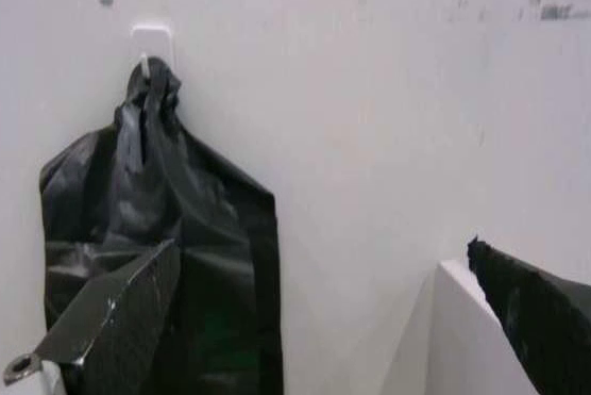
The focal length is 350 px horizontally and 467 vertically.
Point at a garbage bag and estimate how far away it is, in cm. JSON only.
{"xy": [137, 184], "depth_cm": 39.3}
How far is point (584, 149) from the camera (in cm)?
49.0
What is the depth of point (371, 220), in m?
0.493
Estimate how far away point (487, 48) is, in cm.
44.9
